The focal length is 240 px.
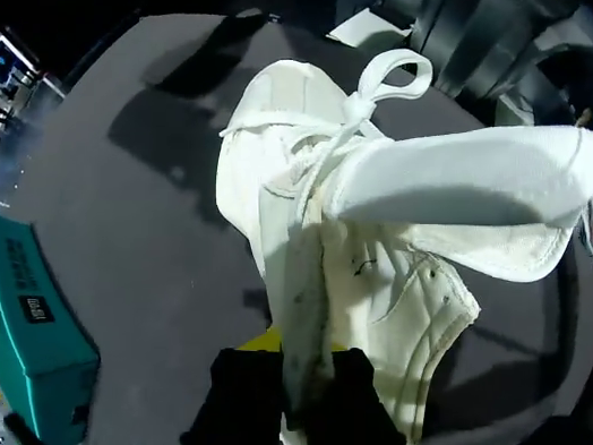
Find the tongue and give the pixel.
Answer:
(458,184)

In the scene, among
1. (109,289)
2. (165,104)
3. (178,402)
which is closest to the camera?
(178,402)

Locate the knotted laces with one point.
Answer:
[374,93]

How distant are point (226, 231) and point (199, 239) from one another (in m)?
0.033

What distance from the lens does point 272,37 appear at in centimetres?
32.3

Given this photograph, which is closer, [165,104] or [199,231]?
[199,231]

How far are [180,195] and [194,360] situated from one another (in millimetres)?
191

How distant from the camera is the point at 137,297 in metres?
0.235

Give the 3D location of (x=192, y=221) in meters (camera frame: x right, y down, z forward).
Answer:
(-0.117, -0.003, 0.253)

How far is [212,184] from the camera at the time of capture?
26.2 centimetres

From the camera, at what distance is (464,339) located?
0.674ft

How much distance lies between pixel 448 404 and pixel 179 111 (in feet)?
1.765

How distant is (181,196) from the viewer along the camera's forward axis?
0.855 feet

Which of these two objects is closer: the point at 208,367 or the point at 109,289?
the point at 208,367

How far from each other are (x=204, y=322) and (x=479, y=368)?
342mm

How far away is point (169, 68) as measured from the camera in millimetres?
323

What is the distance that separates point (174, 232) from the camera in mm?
251

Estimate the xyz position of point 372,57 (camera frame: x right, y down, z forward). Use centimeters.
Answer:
(11.8, -26.7, 30.2)

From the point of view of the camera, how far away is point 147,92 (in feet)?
1.024
